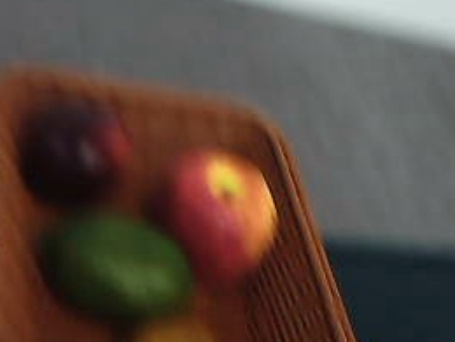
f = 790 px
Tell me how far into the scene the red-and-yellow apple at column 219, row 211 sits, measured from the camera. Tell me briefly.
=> Depth: 44.1 cm.
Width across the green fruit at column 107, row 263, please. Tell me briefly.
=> I'd estimate 7.7 cm.
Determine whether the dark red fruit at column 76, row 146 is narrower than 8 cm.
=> Yes
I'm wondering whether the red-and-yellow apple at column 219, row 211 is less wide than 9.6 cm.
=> Yes
